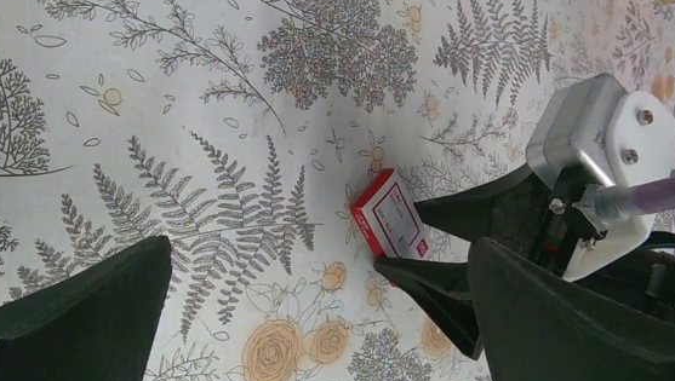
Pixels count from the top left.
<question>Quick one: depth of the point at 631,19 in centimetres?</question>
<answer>Around 55.8 centimeters.</answer>
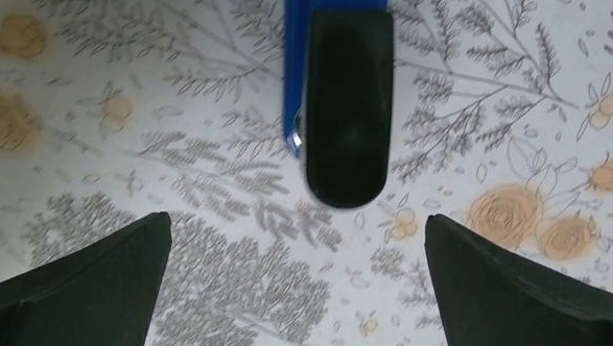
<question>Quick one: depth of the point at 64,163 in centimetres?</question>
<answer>Around 19.7 centimeters.</answer>
